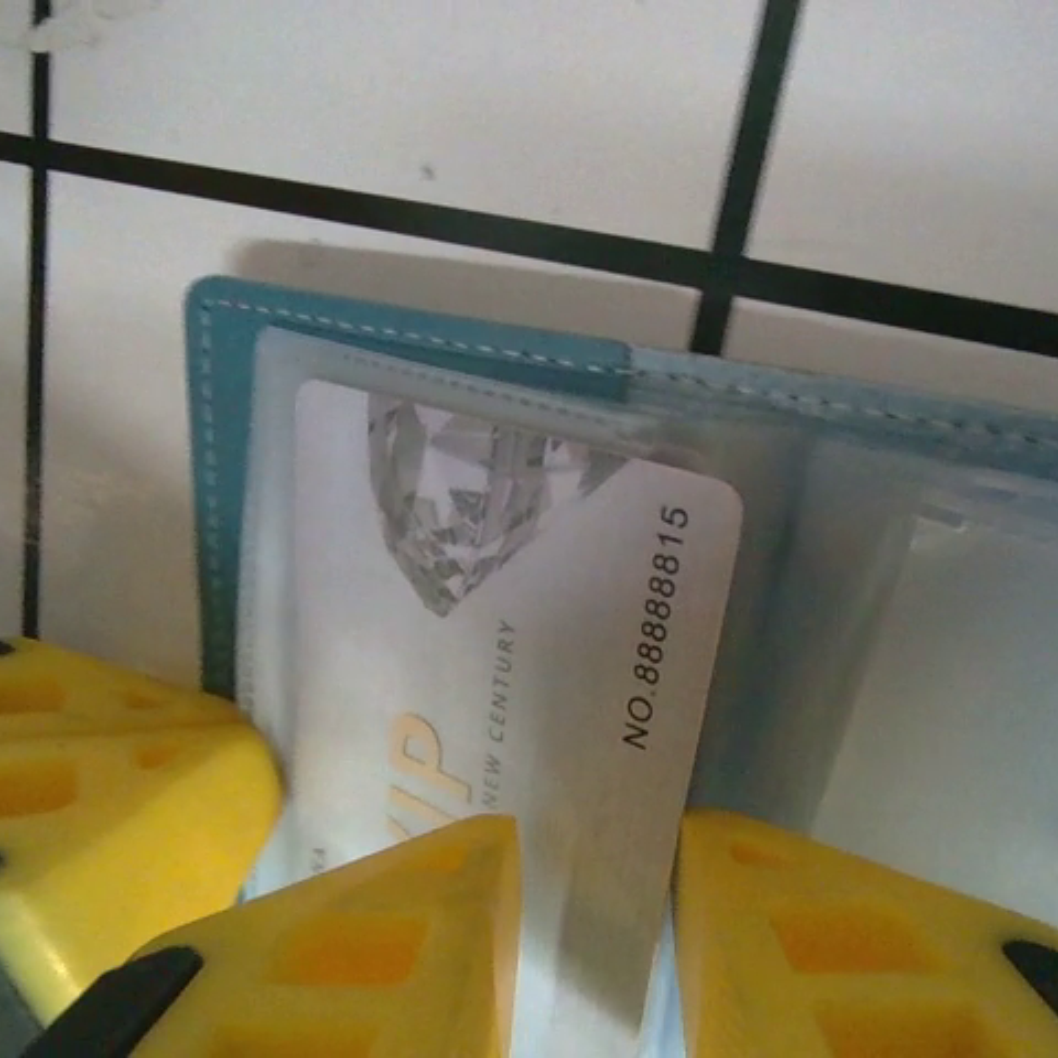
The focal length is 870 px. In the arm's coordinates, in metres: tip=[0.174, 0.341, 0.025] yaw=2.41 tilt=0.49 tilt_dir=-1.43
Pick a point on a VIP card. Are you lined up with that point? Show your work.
VIP card: at (530, 638)
Spot straight below the gripper: (591, 859)
Gap right in the picture ≈ -0.005 m
Gap up in the picture ≈ 0.025 m
Picture right, in the arm's axes = (cos(yaw), sin(yaw)) = (cos(2.41), sin(2.41)) = (-0.744, 0.668)
Picture up, in the arm's axes = (-sin(yaw), cos(yaw)) = (-0.668, -0.744)
Move = gap right × picture right + gap up × picture up = -0.005 × (-0.744, 0.668) + 0.025 × (-0.668, -0.744) = (-0.013, -0.022) m
New position = tip + move = (0.174, 0.341) + (-0.013, -0.022) = (0.161, 0.319) m
Distance to move = √((-0.013)² + (-0.022)²) = 0.026 m
Lined up (within 0.02 m)? 0.026 ≥ 0.02, so no
